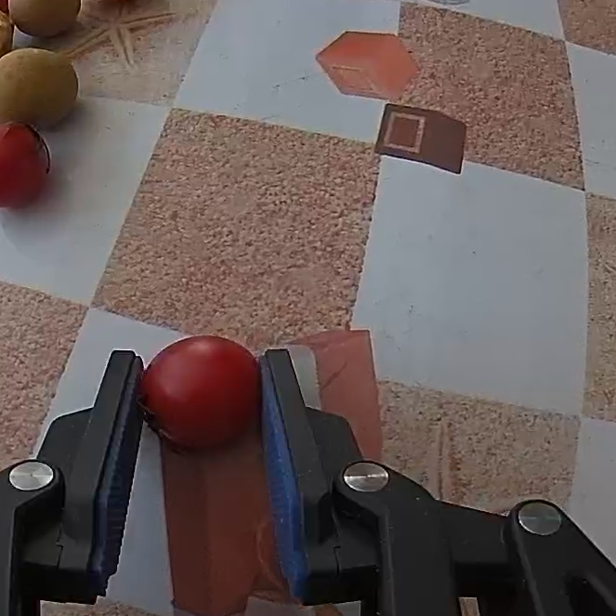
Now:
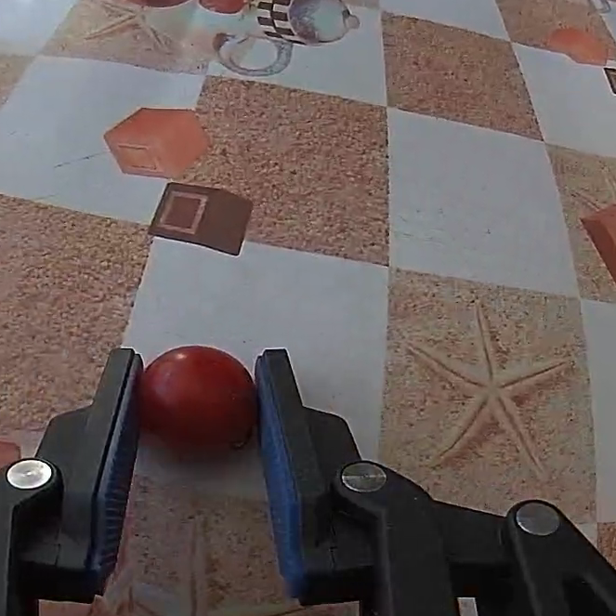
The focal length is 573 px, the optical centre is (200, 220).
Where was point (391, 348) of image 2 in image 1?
[592, 265]
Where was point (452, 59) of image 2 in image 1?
out of view
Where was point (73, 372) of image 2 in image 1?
[322, 285]
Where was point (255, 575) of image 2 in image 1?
[491, 472]
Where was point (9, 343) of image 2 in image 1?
[255, 259]
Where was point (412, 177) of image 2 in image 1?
[595, 109]
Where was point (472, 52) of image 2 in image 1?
out of view
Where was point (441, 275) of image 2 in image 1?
out of view
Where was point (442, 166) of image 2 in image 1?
out of view
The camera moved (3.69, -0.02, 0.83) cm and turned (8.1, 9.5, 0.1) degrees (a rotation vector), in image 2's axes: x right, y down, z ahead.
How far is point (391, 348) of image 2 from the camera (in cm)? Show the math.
In image 1: (592, 265)
Lens distortion: too large to triangulate
Depth ≈ 13.3 cm
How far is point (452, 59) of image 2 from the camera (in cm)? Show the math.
In image 1: out of view, so can't triangulate
Depth ≈ 20.6 cm
